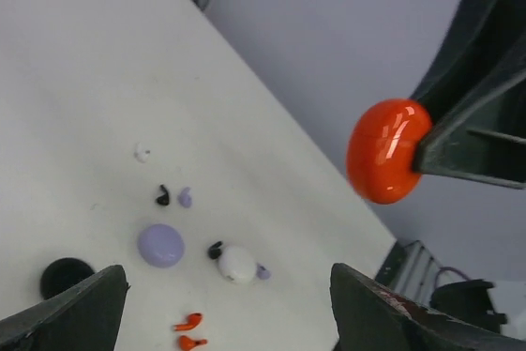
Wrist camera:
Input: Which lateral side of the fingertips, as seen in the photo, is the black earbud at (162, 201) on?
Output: left
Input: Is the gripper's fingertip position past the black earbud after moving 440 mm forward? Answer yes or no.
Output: yes
